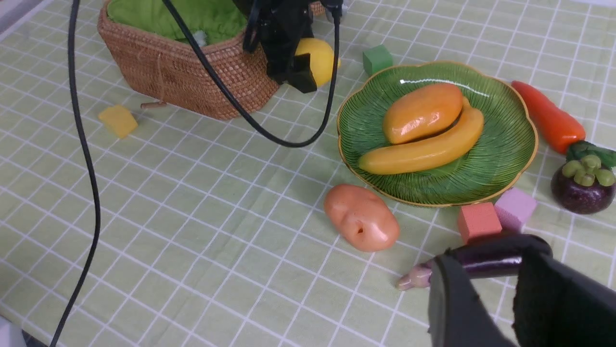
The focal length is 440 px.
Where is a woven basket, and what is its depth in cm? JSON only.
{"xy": [163, 71], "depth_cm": 63.8}
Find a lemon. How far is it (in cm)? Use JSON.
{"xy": [313, 46], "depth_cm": 54.1}
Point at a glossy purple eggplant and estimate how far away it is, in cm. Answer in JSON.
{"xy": [488, 257], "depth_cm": 46.0}
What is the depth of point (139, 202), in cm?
60.1
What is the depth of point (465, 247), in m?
0.47
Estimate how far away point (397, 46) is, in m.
0.73
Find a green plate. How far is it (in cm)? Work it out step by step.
Pixel: (473, 179)
Opposite edges: (339, 145), (533, 124)
Apparent size = sqrt((533 - 339)^2 + (145 - 124)^2) = 195 px
Actual size ≈ 24.7 cm
Depth = focal length * actual size / apparent size = 440 * 24.7 / 195 = 55.7 cm
